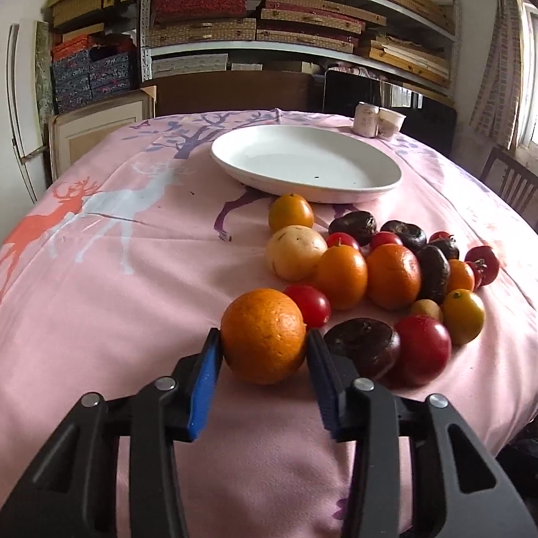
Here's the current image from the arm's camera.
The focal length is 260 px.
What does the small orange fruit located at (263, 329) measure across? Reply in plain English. About 1.4 inches.
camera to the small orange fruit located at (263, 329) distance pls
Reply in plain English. I'd estimate 4.1 inches.
